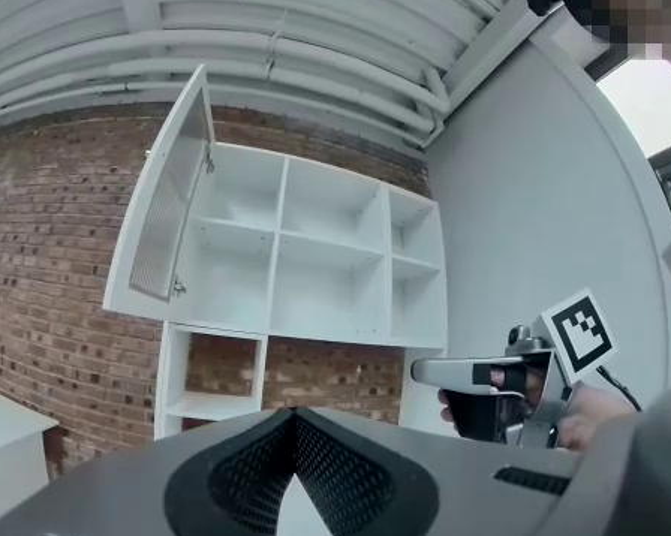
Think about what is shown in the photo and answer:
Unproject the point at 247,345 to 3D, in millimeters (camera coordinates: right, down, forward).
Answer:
(-350, 312, 831)

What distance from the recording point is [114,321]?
63.1 centimetres

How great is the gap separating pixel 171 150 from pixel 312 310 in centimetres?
72.5

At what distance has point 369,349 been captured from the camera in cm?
104.3

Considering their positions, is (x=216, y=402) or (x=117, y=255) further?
(x=216, y=402)

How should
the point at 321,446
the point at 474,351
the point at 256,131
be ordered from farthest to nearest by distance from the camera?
the point at 256,131
the point at 474,351
the point at 321,446

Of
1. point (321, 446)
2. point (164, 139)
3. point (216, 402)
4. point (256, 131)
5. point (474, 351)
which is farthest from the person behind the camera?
point (256, 131)

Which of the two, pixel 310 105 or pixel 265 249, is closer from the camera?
pixel 265 249

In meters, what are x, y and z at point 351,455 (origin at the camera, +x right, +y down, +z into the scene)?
(0.008, 0.064, 0.063)

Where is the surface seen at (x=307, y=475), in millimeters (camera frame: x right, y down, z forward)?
(-8, 94, 78)

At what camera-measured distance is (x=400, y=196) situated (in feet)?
3.269

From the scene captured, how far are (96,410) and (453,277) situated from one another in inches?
74.16

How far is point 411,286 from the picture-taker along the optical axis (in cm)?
108.5

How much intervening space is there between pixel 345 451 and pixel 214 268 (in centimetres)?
86.1

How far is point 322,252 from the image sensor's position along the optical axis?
83.7cm

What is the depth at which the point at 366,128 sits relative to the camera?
4.962 ft

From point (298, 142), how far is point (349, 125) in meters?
0.447

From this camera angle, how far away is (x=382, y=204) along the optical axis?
36.51 inches

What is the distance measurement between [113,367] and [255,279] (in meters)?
0.718

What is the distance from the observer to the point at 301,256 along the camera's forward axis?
875mm

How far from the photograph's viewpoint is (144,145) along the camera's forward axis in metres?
0.880

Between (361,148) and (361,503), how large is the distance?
5.298ft

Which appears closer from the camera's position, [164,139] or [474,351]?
[164,139]
